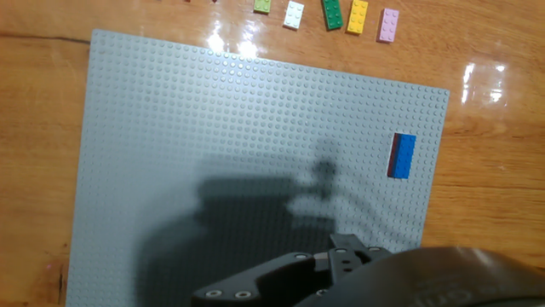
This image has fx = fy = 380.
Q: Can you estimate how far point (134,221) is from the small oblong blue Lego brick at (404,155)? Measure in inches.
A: 11.7 inches.
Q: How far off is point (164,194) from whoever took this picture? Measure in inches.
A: 16.0 inches.
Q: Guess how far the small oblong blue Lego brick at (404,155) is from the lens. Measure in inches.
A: 16.5 inches.
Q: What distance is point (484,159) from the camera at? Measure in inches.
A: 17.8 inches.
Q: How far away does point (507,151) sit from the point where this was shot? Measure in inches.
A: 17.9 inches.
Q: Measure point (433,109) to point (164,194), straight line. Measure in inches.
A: 12.2 inches.
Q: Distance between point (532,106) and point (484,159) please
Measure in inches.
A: 3.4 inches.
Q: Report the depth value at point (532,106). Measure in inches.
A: 17.9 inches.
